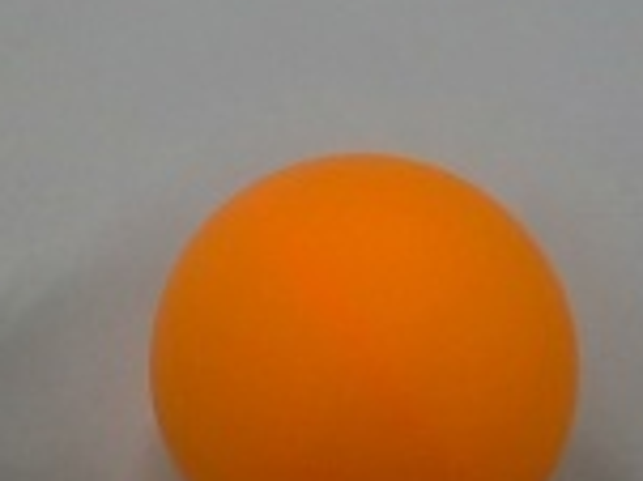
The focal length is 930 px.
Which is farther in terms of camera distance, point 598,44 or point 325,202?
point 598,44

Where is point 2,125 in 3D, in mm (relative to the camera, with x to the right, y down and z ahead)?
(-43, -15, 121)

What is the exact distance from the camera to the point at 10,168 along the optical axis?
118mm

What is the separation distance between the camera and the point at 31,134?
0.397ft

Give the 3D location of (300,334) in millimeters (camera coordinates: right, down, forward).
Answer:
(-2, 8, 75)

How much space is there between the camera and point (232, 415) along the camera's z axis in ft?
0.255

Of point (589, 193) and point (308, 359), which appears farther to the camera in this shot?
point (589, 193)

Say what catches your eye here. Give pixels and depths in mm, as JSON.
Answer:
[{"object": "orange ball", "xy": [364, 368], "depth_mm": 75}]

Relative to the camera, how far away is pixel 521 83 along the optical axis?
14.0 cm

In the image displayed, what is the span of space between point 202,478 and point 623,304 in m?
0.066

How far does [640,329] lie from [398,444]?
2.28 inches

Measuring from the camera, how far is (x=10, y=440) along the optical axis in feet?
0.328

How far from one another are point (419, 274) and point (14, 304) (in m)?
0.055

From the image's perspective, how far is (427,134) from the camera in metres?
0.133

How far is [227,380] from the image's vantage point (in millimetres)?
77

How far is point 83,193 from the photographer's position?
0.118 metres

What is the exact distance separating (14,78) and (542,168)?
0.075 metres

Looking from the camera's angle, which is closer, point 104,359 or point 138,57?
point 104,359
